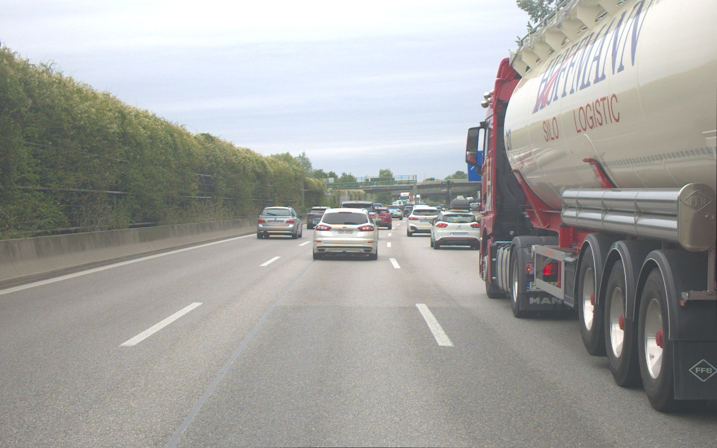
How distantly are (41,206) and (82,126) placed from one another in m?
3.73

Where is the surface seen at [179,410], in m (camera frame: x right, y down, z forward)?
(-1.31, 1.40, 9.48)

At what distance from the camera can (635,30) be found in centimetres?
1085

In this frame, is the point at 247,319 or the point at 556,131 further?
the point at 247,319

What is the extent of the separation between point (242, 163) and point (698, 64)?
58.7m

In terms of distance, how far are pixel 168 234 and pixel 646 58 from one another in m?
33.3

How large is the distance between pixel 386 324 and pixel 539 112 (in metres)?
3.31

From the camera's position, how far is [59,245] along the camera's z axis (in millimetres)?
27966

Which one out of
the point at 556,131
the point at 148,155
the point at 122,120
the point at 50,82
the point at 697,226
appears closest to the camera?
the point at 697,226

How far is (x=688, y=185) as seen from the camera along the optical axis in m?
9.95

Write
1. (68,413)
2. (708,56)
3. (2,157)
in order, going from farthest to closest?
(2,157), (68,413), (708,56)

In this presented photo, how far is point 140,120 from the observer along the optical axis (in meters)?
39.5

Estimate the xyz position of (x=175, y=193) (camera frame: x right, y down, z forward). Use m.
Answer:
(-6.43, -0.92, 45.48)

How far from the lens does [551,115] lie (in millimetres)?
14919

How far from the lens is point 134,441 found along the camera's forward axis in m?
8.29

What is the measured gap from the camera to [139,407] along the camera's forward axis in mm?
9633

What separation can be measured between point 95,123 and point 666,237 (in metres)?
24.8

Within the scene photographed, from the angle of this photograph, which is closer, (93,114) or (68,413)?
(68,413)

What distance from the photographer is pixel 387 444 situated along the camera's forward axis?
27.6 feet

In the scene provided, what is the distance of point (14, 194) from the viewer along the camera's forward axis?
1039 inches

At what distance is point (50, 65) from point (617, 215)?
68.6ft

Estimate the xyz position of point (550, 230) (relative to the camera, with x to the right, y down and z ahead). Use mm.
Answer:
(2942, 164, 19402)

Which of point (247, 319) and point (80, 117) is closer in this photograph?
point (247, 319)
